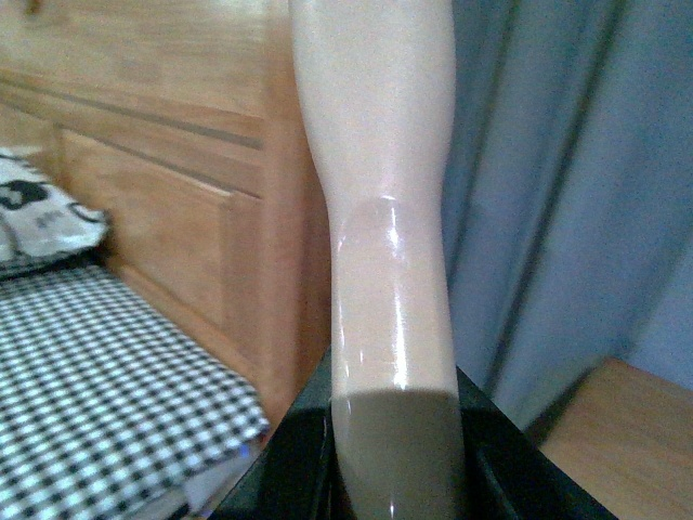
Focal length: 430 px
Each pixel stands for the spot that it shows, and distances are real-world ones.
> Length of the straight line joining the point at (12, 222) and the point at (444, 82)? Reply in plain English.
About 766 millimeters.
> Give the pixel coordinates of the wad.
I don't see any wad in this image.
